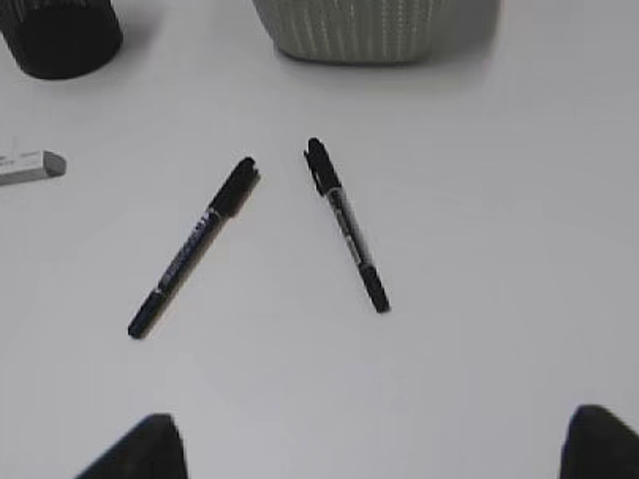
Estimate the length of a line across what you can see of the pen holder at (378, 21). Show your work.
Actual span ≈ 12.3 cm
Opposite edges: (258, 11), (446, 11)
Apparent span = 446 − 258 = 188 px
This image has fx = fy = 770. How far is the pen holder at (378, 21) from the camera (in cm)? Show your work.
Depth = focal length × actual span / apparent span = 770 × 12.3 / 188 = 50.4 cm
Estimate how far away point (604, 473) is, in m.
0.101
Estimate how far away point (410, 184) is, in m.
0.472
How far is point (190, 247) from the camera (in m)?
0.438
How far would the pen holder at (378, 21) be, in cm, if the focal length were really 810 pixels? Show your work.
Depth = focal length × actual span / apparent span = 810 × 12.3 / 188 = 53.0 cm
